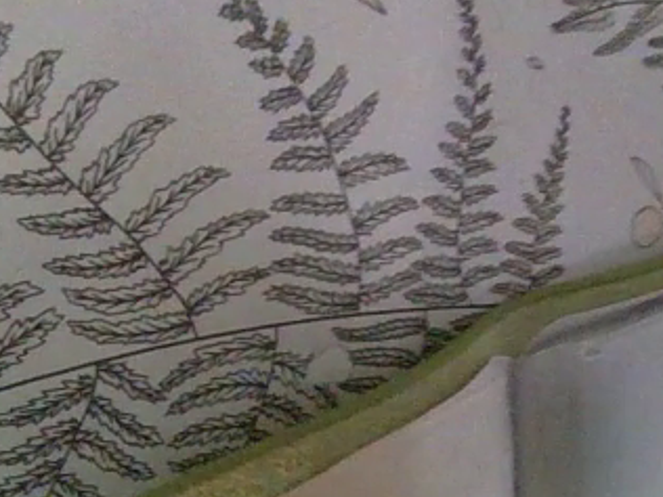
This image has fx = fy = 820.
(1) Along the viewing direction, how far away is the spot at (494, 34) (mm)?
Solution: 123 mm
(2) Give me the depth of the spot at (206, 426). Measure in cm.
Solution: 11 cm
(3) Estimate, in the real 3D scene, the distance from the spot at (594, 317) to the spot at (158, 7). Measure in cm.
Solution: 8 cm
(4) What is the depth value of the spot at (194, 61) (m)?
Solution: 0.10 m
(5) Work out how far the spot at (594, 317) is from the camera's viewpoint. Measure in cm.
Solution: 13 cm
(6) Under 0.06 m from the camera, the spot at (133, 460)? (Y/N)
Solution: N
